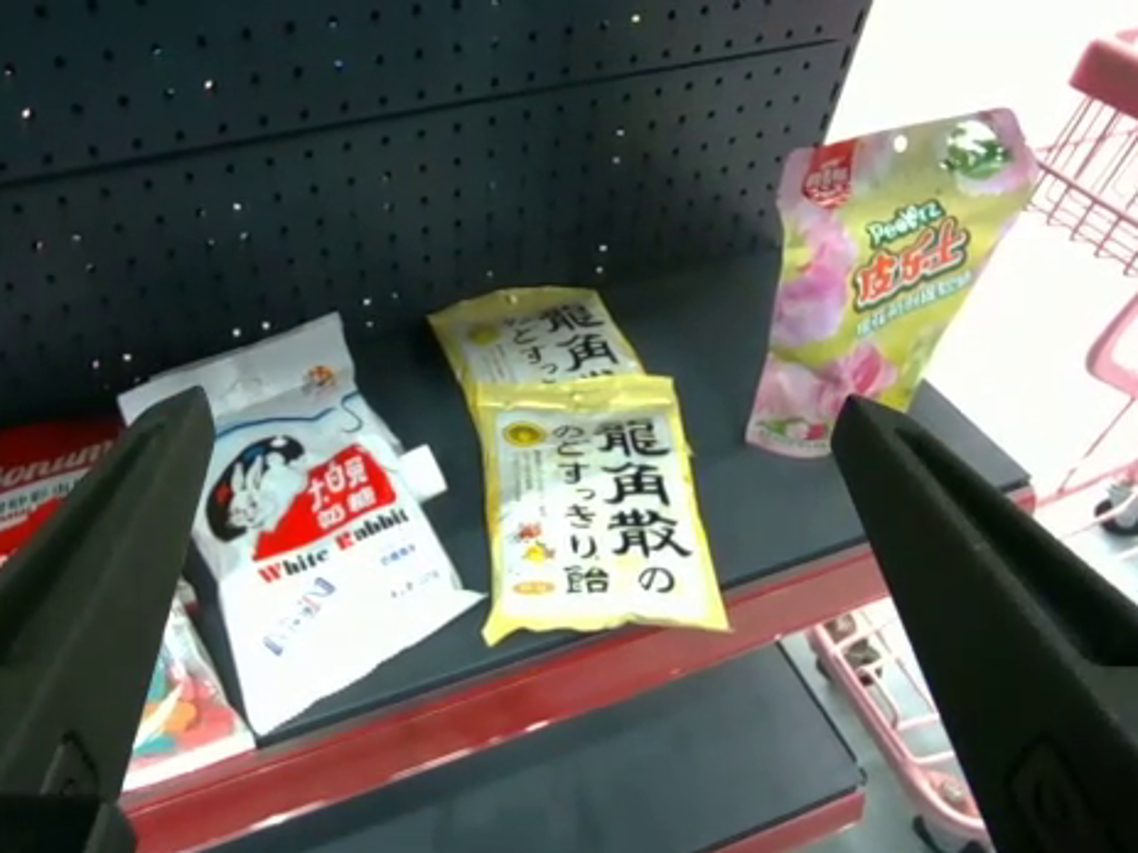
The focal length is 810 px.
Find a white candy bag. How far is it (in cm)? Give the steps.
Position in the image: (313, 537)
Edge pixels: (206, 557), (399, 459)
Span in the image = √((399 − 206)² + (557 − 459)²) = 216 px
Physical span ≈ 11.9 cm
Distance = focal length × physical span ÷ span in the image = 810 × 11.9 ÷ 216 = 44.6 cm
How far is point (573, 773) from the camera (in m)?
0.763
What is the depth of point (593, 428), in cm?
51.0
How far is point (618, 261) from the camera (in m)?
0.633
